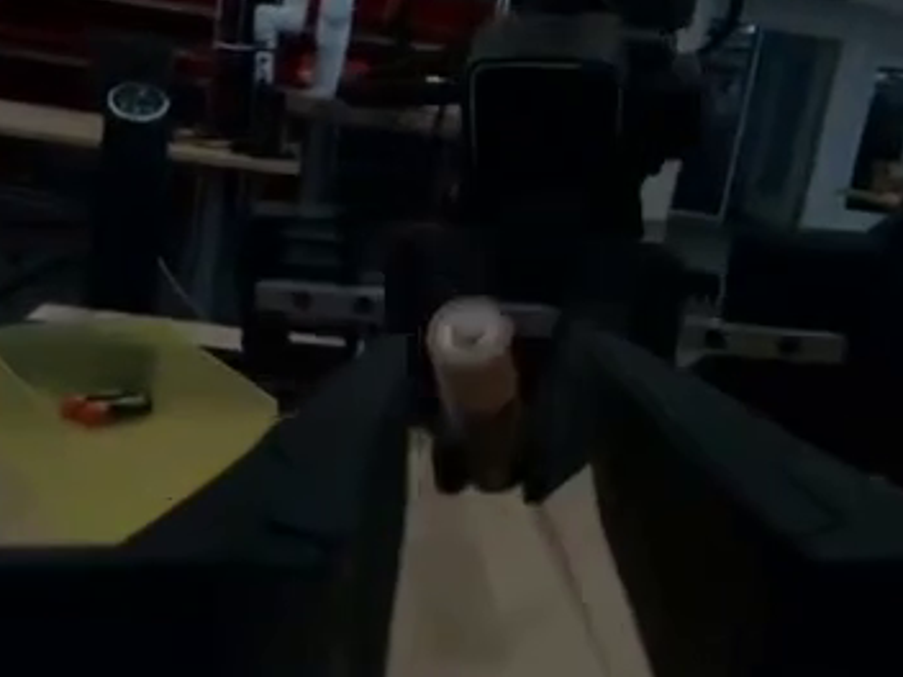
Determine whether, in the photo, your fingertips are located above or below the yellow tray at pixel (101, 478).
above

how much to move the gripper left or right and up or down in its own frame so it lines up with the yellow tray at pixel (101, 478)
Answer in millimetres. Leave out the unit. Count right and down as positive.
(-181, 217)

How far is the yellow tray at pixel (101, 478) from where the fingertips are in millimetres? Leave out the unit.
390

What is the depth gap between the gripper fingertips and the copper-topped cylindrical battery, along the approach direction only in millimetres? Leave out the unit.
32

